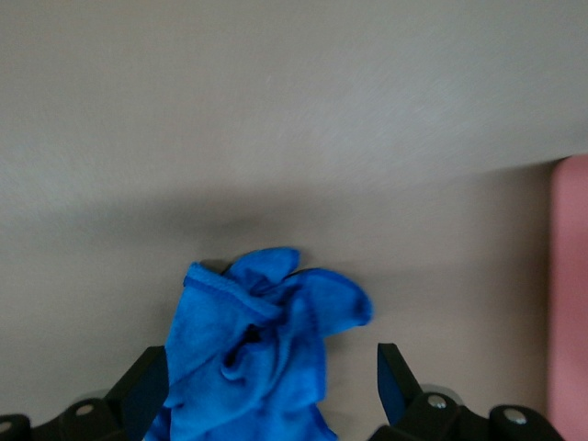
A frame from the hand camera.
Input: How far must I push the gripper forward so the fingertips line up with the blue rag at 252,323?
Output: Approx. 3.9 cm
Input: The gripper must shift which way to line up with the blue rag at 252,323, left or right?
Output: Left
